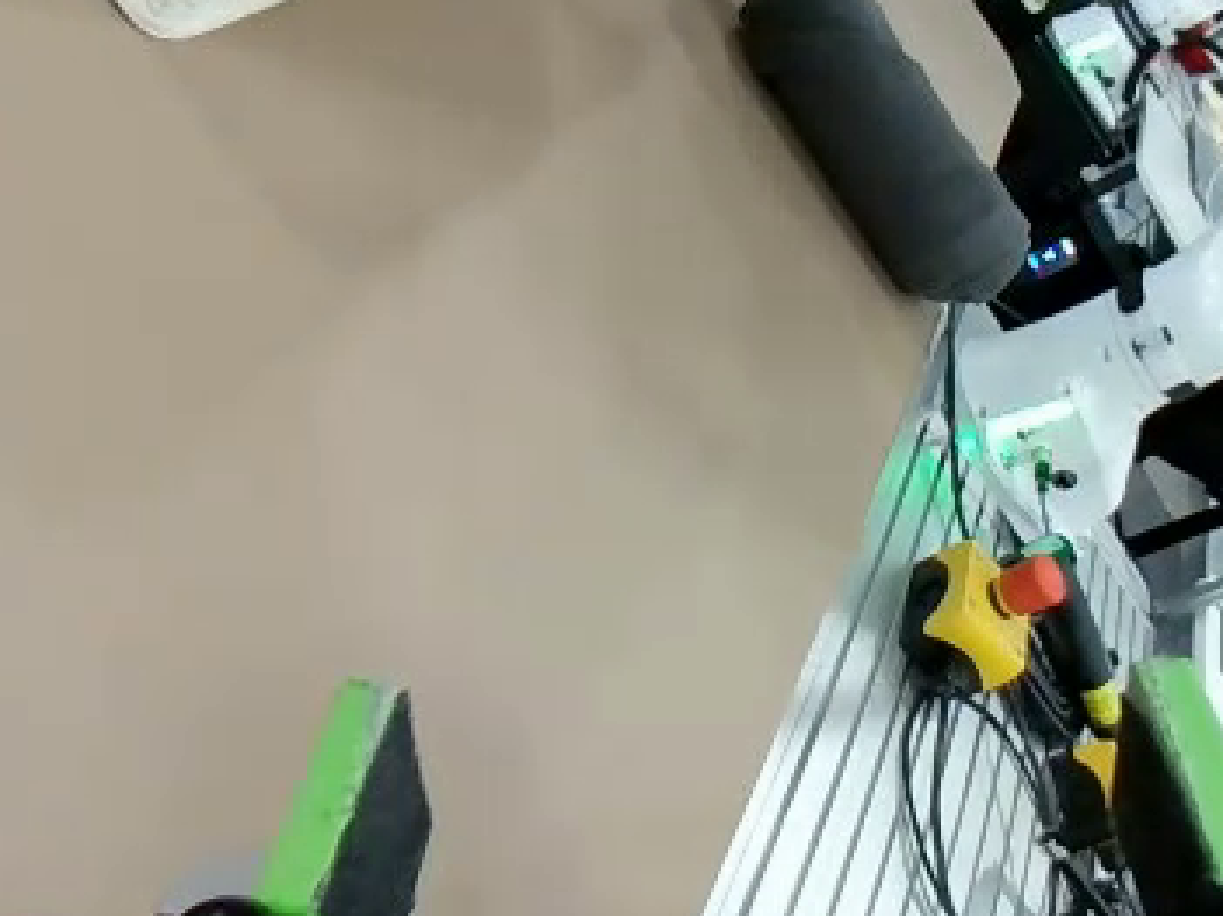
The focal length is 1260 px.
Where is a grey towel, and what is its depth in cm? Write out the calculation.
Pixel: (886, 127)
Edges: (815, 175), (936, 92)
Span in the image = √((936 − 815)² + (175 − 92)²) = 147 px
Real span ≈ 7.9 cm
Distance from the camera = focal length × real span ÷ span in the image = 1260 × 7.9 ÷ 147 = 67.7 cm
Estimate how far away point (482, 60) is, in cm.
47.2
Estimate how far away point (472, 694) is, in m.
0.340
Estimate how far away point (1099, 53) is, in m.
2.086
